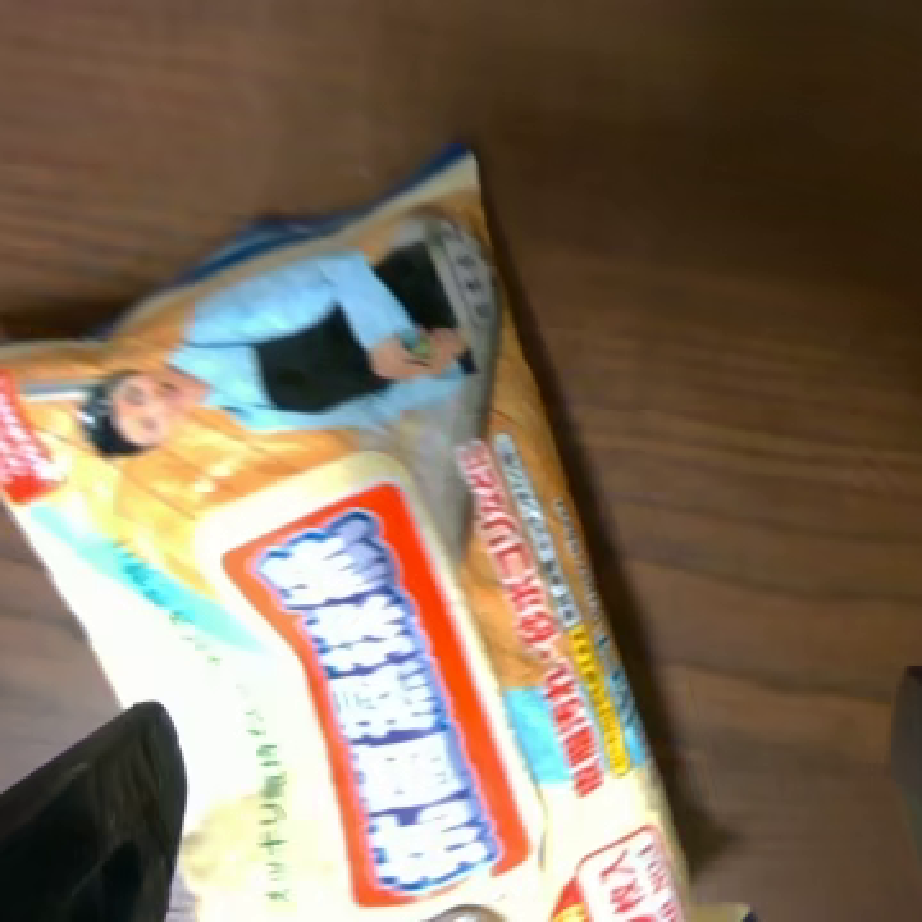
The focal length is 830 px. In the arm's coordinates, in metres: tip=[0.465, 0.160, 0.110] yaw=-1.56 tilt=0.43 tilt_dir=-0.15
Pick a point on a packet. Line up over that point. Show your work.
Packet: pixel (270, 459)
Spot straight below the gripper: (488, 622)
Error right in the picture ≈ -0.043 m
Error up in the picture ≈ 0.033 m
Picture right, in the arm's axes = (cos(yaw), sin(yaw)) = (cos(-1.56), sin(-1.56)) = (0.011, -1.000)
Picture up, in the arm's axes = (-sin(yaw), cos(yaw)) = (1.000, 0.011)
Move = error right × picture right + error up × picture up = -0.043 × (0.011, -1.000) + 0.033 × (1.000, 0.011) = (0.033, 0.043) m
New position = tip + move = (0.465, 0.160) + (0.033, 0.043) = (0.498, 0.203) m
Distance to move = √(0.033² + 0.043²) = 0.054 m
Lined up before the move (within 0.02 m)? 0.054 ≥ 0.02, so no
